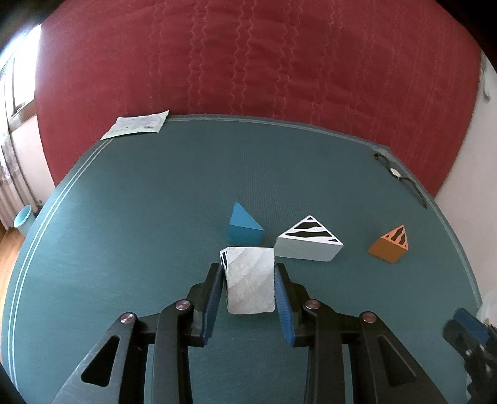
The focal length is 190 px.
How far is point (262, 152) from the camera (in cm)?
29.0
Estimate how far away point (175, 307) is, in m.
0.074
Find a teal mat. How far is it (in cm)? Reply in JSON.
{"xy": [124, 248], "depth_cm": 15.1}
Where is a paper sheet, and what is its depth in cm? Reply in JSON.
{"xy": [136, 124], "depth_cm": 32.6}
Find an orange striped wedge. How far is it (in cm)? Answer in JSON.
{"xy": [389, 246], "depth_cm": 16.0}
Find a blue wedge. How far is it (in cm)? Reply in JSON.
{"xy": [244, 228], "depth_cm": 14.9}
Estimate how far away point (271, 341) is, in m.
0.117
